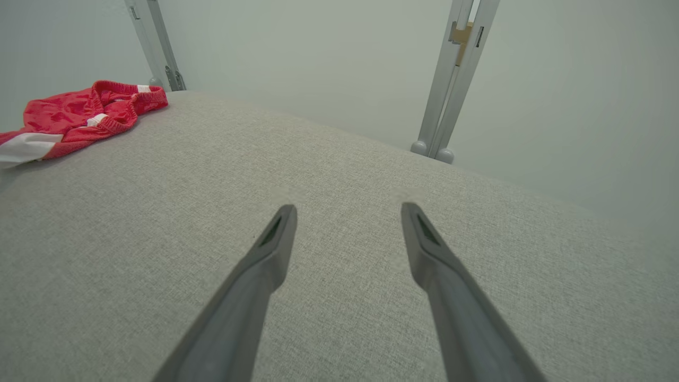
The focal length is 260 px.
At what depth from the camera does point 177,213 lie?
25.9cm

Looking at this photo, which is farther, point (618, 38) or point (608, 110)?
point (608, 110)

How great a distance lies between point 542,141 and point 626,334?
43.9cm

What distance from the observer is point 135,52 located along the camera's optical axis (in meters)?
0.82

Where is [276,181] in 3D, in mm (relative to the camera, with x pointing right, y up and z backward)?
(-72, 10, -300)

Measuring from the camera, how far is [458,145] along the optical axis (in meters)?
0.62

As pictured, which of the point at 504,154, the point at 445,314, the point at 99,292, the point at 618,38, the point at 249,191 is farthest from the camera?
the point at 504,154

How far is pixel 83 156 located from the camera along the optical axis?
33.2 cm

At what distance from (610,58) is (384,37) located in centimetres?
40.2

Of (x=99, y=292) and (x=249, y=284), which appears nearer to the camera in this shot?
(x=249, y=284)

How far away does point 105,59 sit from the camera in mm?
758

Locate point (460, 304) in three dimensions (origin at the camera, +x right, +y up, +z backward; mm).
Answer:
(31, -29, -66)

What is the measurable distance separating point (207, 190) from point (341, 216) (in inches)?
5.93

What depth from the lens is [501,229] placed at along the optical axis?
0.27 meters

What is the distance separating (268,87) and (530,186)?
2.509ft

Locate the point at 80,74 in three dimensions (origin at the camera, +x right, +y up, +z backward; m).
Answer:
(-0.745, 0.333, -0.715)

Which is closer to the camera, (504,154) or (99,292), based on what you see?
(99,292)

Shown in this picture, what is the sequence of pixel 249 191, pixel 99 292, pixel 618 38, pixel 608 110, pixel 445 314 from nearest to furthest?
1. pixel 445 314
2. pixel 99 292
3. pixel 249 191
4. pixel 618 38
5. pixel 608 110

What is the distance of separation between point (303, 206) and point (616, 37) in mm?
557

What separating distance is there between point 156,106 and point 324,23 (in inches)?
16.56

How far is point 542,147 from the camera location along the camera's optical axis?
52.8 cm

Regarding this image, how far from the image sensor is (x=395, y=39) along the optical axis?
0.56m

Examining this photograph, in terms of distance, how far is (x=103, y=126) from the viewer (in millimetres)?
354
